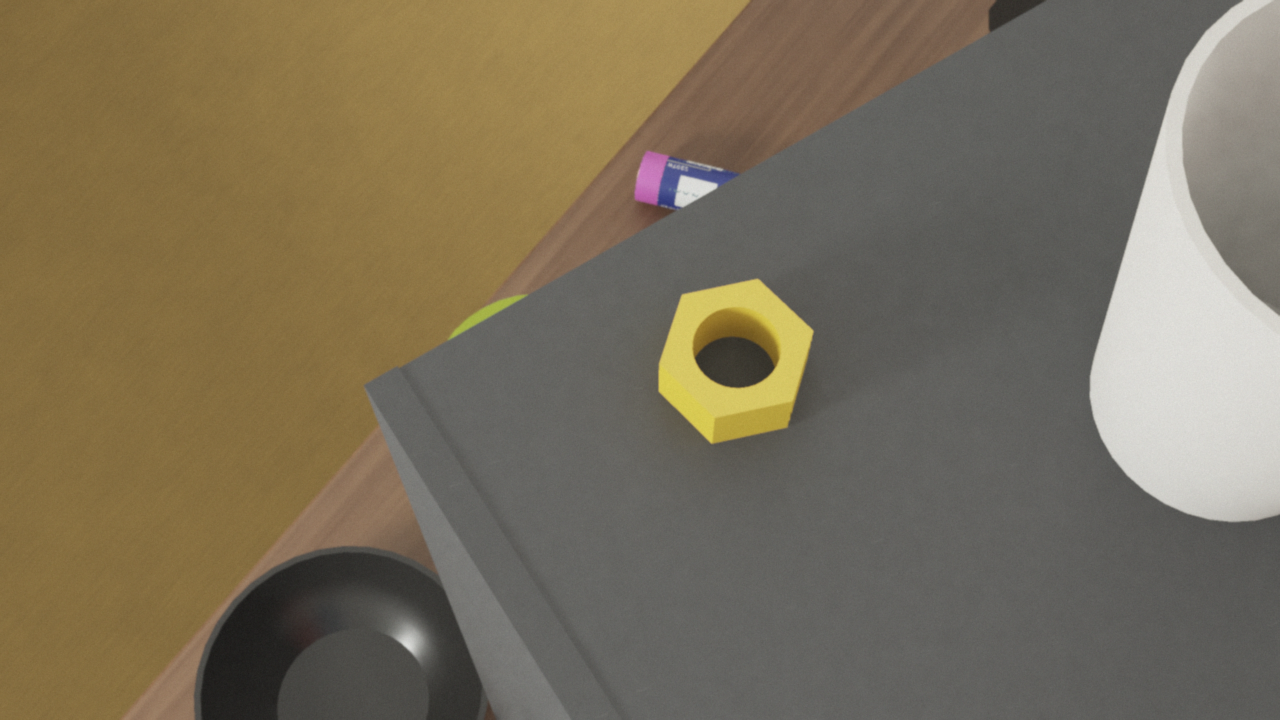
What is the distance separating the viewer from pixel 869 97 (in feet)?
3.00

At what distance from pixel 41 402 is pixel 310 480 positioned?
0.956ft

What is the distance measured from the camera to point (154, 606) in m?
1.64

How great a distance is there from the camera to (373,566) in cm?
78.2

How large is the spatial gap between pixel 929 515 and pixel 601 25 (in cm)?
156.1

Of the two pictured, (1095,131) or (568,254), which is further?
(568,254)

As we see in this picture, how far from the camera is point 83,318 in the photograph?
1.76 m

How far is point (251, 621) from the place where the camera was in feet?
2.55

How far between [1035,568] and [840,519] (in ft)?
0.15

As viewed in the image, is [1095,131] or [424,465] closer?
[424,465]

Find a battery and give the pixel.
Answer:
(676, 180)

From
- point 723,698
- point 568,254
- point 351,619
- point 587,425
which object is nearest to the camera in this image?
point 723,698

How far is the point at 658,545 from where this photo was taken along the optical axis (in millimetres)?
395

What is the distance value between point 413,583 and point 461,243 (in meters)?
1.04

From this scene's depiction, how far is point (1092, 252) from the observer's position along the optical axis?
42.4cm

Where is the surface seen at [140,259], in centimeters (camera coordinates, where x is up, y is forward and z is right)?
(10.6, 178.5, -52.5)

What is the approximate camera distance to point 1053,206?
0.43 metres

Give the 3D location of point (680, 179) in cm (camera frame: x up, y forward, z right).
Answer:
(9.2, 86.6, 2.1)
